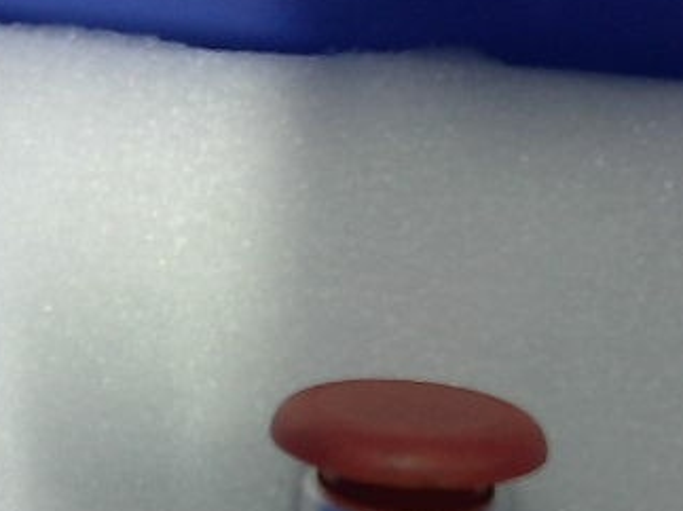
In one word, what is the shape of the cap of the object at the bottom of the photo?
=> Oval
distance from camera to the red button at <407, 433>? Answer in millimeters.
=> 132 mm
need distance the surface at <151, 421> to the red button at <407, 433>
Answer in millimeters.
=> 49 mm
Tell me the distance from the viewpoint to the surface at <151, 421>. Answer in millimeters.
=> 160 mm
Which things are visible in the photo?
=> The photo shows a red, rounded cap-like object, a pale, foam-like surface and a blue area behind it.
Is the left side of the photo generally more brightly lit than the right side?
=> Yes, it is brighter.
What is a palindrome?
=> A palindrome is a word or phrase that reads the same forwards and backwards, such as "level".
